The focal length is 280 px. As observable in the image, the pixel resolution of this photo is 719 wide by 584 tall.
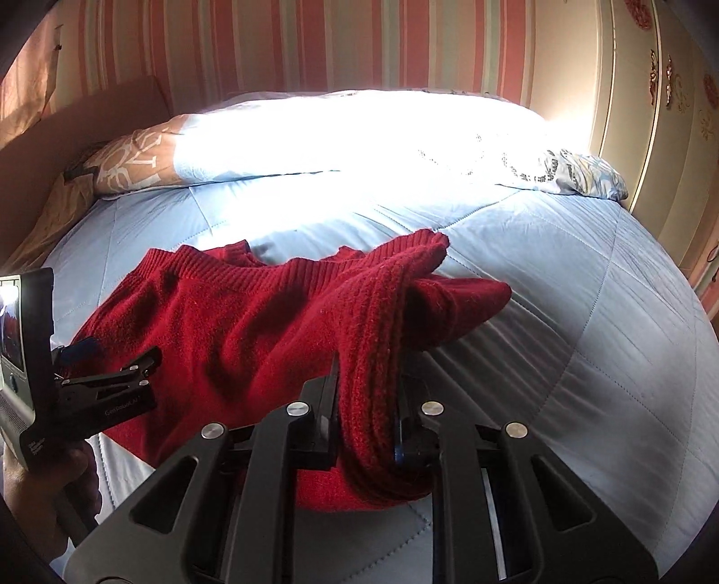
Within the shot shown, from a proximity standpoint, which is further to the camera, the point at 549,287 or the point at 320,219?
the point at 320,219

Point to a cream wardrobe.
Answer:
(665, 112)

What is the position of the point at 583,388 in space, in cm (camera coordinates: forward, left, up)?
(19.8, -22.5, -10.2)

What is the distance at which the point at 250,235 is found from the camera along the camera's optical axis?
40.0 centimetres

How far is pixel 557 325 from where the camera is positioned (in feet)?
0.839

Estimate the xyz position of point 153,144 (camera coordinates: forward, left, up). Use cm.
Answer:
(56.2, 60.1, 42.0)

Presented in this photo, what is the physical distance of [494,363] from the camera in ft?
0.761

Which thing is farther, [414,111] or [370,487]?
[414,111]

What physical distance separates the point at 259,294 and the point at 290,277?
3.7 centimetres

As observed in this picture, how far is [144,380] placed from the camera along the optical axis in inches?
5.37

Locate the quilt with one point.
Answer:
(606, 360)

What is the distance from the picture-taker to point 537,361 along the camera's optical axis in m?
0.228

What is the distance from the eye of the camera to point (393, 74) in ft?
3.606

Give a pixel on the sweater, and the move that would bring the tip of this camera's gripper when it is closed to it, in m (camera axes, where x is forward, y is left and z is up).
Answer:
(251, 332), offset (0.100, 0.096, -0.003)

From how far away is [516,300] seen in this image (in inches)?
11.27

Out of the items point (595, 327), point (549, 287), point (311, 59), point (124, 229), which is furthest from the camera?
point (311, 59)

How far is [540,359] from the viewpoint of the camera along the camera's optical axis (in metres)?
0.230

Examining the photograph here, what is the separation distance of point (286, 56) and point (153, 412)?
1.612 metres

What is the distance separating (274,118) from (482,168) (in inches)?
19.06

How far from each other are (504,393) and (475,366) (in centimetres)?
3.9
